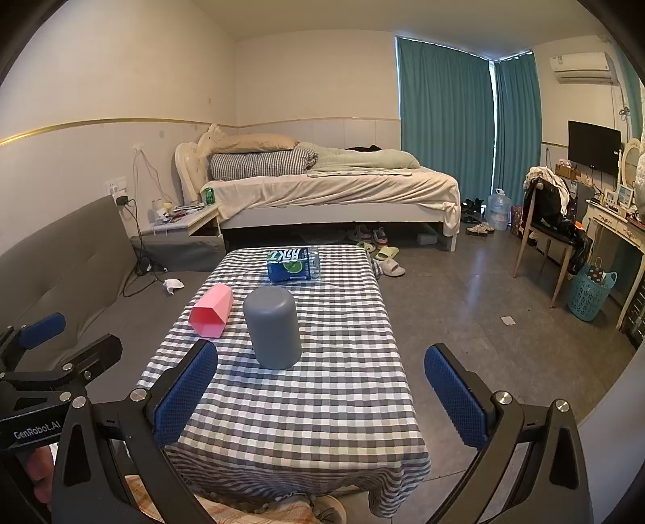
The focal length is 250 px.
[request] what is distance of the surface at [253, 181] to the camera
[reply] 1.72m.
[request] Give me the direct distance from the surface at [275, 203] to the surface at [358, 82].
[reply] 2.24m.
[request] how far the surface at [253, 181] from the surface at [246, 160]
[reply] 0.27m.
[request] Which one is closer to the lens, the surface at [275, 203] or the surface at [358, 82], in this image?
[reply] The surface at [275, 203].
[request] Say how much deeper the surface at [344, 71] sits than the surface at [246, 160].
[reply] 0.64m.
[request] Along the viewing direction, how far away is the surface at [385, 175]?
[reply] 1.68m.
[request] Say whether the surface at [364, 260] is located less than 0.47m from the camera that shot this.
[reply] Nope.
